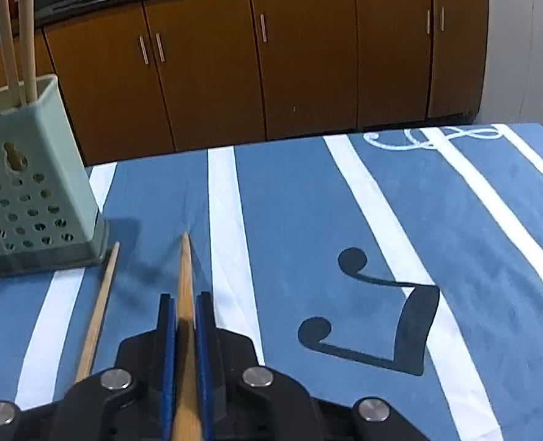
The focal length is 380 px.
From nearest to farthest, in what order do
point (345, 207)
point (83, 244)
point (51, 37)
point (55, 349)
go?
point (55, 349), point (83, 244), point (345, 207), point (51, 37)

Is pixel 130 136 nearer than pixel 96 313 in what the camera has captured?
No

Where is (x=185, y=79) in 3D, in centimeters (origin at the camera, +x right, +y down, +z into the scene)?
(-30.3, -52.6, 130.1)

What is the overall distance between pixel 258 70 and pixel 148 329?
4.231 ft

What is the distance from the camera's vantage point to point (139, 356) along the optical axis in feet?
0.286

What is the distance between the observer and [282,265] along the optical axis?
0.275 metres

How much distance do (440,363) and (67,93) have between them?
142.9 centimetres

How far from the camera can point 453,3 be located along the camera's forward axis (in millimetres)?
1318

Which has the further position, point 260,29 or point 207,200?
point 260,29

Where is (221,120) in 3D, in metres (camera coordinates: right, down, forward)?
(-0.191, -0.397, 1.444)

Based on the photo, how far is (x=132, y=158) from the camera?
4.741 feet

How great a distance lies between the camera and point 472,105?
1.675m

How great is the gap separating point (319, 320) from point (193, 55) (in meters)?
1.249

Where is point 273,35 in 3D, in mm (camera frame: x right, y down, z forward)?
(33, -679, 1275)

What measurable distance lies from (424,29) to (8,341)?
1702 mm

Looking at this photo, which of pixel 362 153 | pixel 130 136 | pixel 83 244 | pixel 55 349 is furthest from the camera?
pixel 130 136

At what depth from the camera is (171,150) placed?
147.4 cm

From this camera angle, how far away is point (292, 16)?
4.081 feet

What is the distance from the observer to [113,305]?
0.802 ft

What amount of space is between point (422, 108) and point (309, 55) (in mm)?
634

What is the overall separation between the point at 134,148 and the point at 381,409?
1.503 meters

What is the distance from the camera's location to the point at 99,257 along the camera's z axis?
10.90 inches

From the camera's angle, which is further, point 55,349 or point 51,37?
point 51,37
